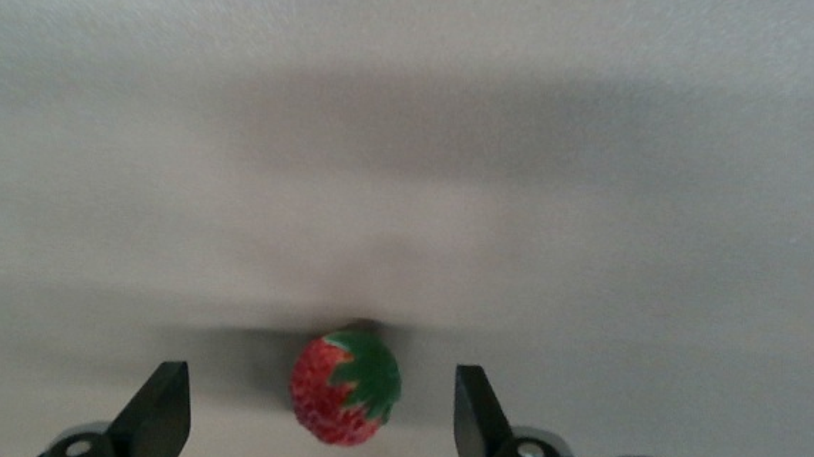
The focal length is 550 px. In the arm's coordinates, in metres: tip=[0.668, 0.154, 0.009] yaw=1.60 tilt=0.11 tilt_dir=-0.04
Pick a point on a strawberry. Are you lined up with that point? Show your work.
Strawberry: at (345, 387)
Spot straight below the gripper: (325, 383)
Error right in the image: about 0.006 m
Error up in the image: about 0.007 m
Image right, in the arm's axes = (cos(yaw), sin(yaw)) = (cos(1.60), sin(1.60)) = (-0.029, 1.000)
Image up, in the arm's axes = (-sin(yaw), cos(yaw)) = (-1.000, -0.029)
Move = error right * image right + error up * image up = 0.006 * (-0.029, 1.000) + 0.007 * (-1.000, -0.029) = (-0.007, 0.006) m
Target = tip + move = (0.668, 0.154) + (-0.007, 0.006) = (0.661, 0.160) m
Distance to move = sqrt((-0.007)^2 + 0.006^2) = 0.009 m
Lined up (within 0.02 m)? 0.009 < 0.02, so yes
